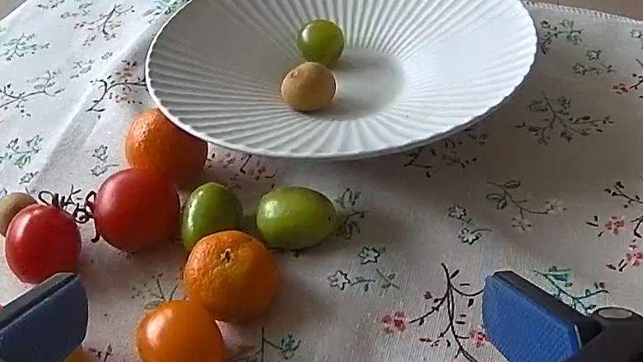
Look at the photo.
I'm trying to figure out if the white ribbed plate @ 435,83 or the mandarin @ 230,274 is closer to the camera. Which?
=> the mandarin
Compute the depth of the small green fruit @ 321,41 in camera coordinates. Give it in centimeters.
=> approx. 34.4 cm
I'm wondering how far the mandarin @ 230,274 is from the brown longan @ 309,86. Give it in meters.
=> approx. 0.123 m
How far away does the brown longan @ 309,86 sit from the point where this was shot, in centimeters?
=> approx. 31.6 cm
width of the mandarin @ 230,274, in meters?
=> approx. 0.038 m
